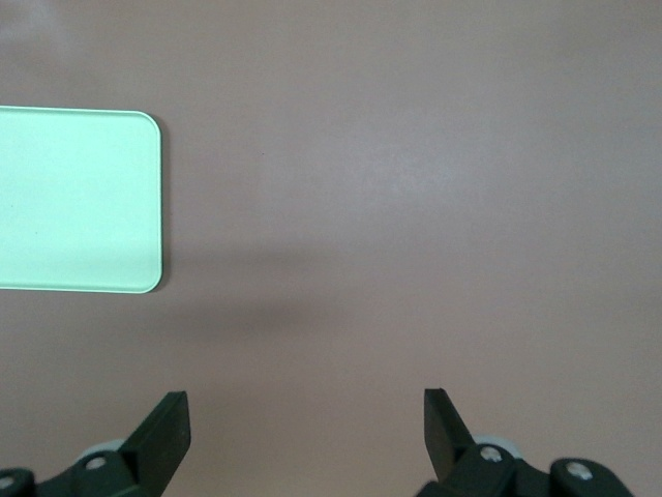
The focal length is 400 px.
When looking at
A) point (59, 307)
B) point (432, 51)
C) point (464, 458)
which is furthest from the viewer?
point (59, 307)

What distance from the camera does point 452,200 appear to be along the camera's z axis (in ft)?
1.94

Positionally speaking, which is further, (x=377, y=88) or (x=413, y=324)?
(x=413, y=324)

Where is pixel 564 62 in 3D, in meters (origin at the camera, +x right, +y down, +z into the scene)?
(0.331, -0.269, 0.570)

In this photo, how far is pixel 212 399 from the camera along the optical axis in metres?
0.62

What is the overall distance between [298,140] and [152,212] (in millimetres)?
240

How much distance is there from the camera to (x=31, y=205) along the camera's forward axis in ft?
1.92

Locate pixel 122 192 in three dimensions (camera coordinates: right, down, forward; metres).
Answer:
(-0.311, -0.086, 0.586)

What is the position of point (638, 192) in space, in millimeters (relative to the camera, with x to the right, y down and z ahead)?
(454, -86, 589)

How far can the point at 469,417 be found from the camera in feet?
2.06

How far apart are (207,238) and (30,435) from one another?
42.7cm

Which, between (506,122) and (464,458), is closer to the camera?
(464,458)

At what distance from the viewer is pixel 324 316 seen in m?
0.61

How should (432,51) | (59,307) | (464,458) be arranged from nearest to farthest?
(464,458) < (432,51) < (59,307)

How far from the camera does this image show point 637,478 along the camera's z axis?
0.64 metres

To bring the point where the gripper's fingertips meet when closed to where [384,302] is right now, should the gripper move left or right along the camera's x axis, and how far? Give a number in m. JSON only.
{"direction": "right", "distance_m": 0.088}

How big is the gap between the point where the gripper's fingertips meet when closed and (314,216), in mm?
444

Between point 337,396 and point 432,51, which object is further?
point 337,396

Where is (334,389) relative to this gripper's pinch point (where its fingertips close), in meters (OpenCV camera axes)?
(0.012, 0.158, 0.459)

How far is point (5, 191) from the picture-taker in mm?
583

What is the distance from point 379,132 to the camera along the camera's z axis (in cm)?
58.1

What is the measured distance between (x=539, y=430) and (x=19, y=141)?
903 millimetres

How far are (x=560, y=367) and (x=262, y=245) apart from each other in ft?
1.63

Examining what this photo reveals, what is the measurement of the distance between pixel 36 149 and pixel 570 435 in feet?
3.03

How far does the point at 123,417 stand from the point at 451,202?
0.61 metres

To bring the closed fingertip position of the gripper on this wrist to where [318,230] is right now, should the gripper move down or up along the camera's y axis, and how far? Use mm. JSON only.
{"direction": "up", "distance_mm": 89}

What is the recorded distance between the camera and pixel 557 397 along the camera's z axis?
0.62 metres
